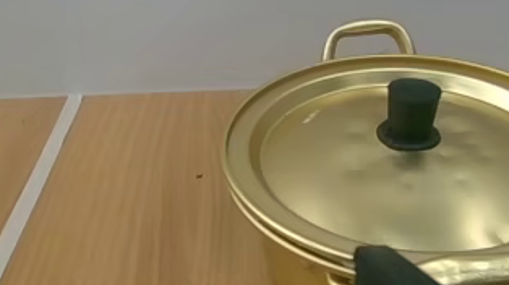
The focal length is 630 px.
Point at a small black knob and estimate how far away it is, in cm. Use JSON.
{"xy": [407, 131], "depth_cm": 27.4}
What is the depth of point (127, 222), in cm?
36.5
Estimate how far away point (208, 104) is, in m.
0.48
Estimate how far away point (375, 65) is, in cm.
35.1
